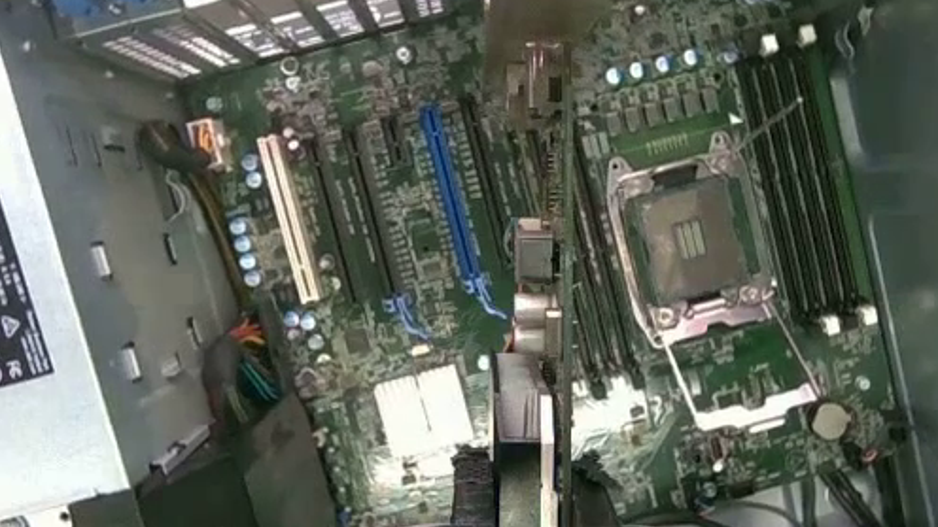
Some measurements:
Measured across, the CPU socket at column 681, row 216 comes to 7.6 cm.
